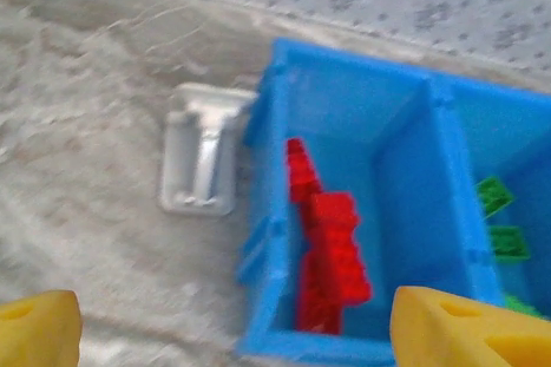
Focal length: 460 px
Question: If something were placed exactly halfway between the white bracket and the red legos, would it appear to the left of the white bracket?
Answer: no

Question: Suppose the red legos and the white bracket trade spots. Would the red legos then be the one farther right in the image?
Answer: no

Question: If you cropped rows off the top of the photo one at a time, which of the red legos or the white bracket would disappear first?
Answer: the white bracket

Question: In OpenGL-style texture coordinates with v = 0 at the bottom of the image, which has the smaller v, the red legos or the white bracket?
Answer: the red legos

